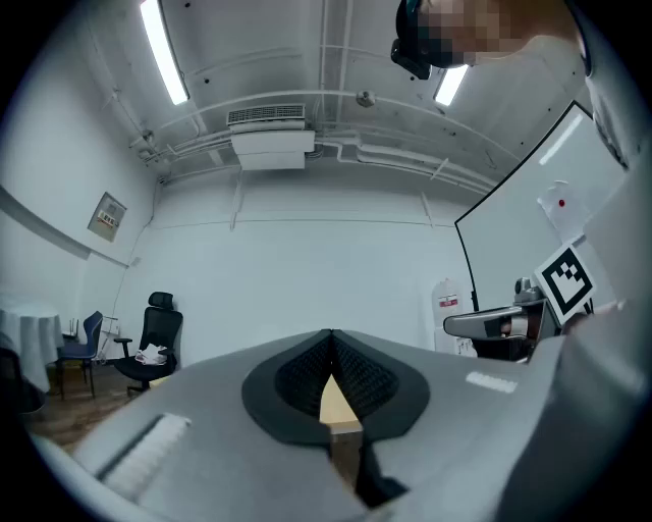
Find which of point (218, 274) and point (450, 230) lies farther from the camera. point (450, 230)
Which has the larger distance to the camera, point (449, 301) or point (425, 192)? point (425, 192)
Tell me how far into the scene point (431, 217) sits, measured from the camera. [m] 1.87
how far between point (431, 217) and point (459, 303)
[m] 1.21
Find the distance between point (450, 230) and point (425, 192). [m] 0.72
